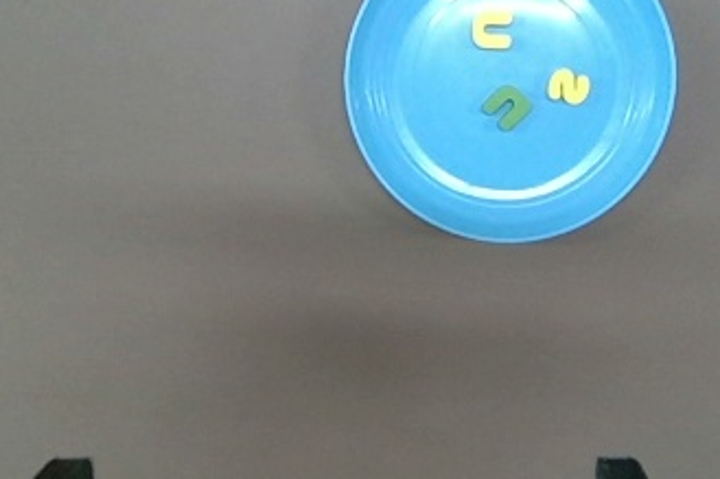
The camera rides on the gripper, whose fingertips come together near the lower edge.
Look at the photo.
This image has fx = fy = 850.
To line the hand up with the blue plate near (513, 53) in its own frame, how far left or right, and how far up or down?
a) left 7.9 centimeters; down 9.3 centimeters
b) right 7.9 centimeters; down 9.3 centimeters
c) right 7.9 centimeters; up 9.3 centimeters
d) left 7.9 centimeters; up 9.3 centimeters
c
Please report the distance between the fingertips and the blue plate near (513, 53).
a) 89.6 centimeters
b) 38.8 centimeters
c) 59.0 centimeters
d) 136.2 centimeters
b
